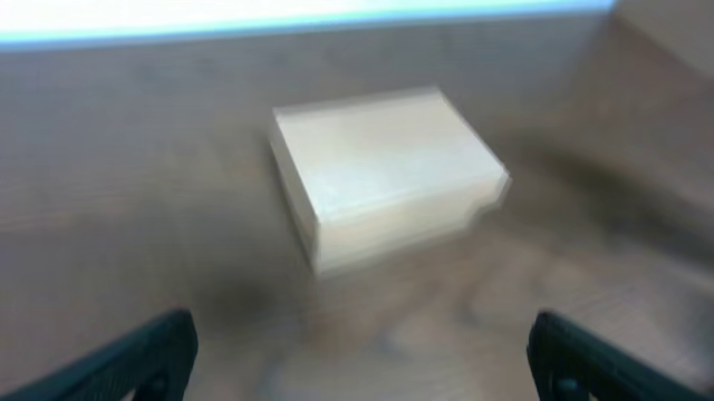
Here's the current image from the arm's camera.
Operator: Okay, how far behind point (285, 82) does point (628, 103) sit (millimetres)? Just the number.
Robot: 102
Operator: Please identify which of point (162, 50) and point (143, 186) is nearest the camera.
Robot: point (143, 186)
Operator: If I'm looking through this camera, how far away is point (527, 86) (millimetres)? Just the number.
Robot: 638
